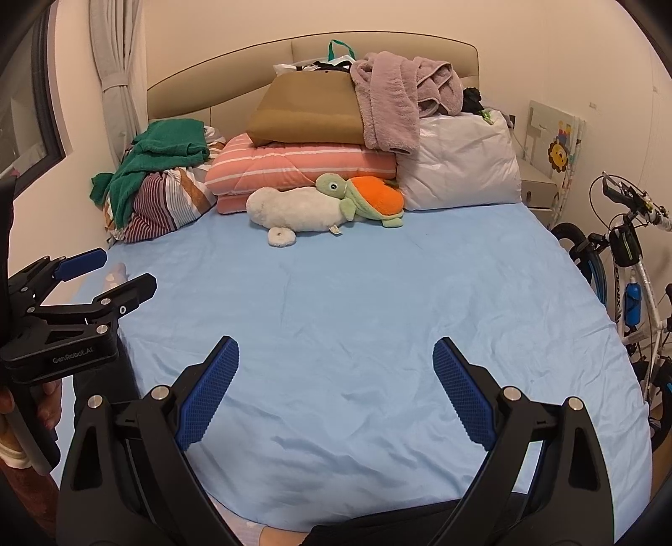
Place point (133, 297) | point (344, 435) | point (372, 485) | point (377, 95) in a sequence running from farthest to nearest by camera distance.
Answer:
point (377, 95)
point (344, 435)
point (372, 485)
point (133, 297)

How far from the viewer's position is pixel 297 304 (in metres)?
0.525

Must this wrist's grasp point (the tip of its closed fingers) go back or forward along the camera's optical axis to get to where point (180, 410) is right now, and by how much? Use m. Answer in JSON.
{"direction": "back", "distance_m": 0.063}

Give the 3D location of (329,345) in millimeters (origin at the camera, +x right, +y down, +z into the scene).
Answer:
(-12, 133, 449)

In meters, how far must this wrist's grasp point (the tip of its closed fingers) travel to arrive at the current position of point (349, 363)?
0.316

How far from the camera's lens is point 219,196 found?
810 millimetres

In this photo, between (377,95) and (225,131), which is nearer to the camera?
(377,95)

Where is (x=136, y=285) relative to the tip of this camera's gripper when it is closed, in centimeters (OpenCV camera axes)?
(-13.4, -2.7, 0.5)

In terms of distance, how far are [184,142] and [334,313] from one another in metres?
0.874

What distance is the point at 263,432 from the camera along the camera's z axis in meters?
0.334

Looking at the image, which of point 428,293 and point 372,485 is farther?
point 428,293

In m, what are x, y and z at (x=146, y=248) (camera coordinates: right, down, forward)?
(-0.696, -0.083, 0.766)

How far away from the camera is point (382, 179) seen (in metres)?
0.721

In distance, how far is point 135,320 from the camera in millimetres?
516

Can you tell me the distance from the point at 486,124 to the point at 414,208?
37.7cm

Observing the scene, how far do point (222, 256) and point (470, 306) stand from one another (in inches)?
24.78

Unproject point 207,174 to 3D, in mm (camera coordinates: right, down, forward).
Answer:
(-415, -309, 722)

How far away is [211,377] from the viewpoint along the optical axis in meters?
0.089

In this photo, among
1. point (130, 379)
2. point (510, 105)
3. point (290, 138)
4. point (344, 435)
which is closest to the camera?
point (344, 435)

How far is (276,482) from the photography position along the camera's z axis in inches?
10.80

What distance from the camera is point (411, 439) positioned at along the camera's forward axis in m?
0.307

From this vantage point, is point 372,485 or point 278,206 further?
point 278,206

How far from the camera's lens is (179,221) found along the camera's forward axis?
0.812 m

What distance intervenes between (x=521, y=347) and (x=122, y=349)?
865 mm

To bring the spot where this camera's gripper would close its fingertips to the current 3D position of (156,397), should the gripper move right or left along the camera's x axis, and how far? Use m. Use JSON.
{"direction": "left", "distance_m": 0.065}

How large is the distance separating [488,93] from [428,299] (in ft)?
4.248

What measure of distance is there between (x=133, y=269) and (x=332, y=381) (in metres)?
0.762
